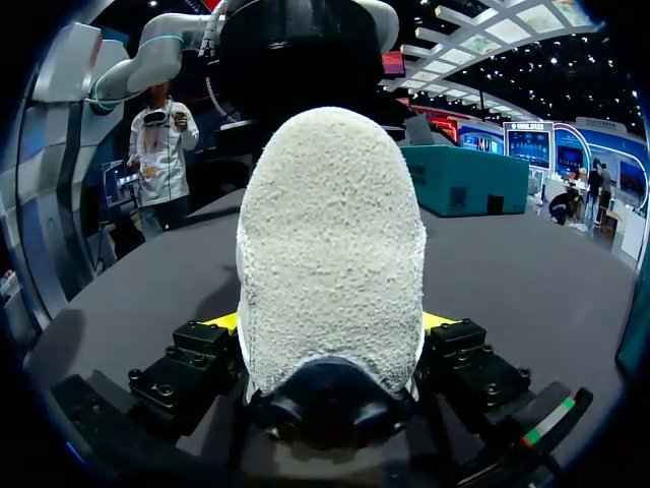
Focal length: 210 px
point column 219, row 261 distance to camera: 26 cm.
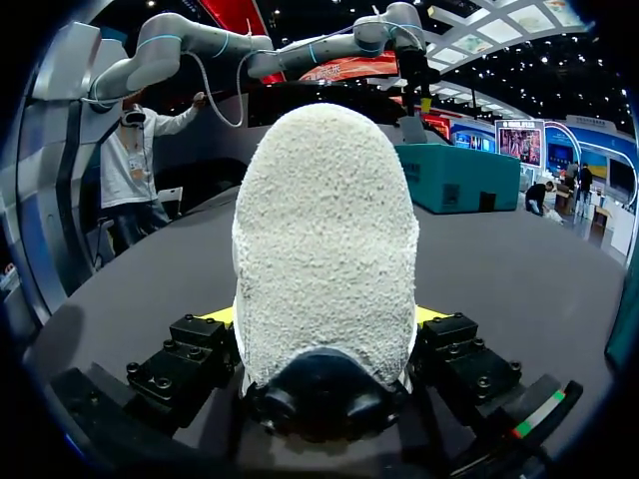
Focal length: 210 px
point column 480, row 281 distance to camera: 17 cm.
